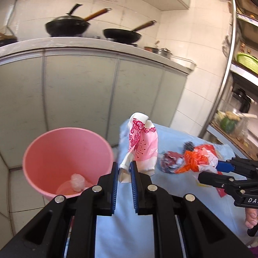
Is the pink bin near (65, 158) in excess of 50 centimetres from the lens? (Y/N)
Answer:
N
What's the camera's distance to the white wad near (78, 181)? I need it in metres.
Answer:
Around 0.375 metres
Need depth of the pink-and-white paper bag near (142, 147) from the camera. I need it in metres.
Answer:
Around 0.146 metres
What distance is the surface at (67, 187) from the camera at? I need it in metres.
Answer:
Around 0.372 metres
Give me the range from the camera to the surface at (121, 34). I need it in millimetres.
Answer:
Around 684 millimetres
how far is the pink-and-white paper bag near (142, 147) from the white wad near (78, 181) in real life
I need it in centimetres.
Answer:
Around 34.2 centimetres
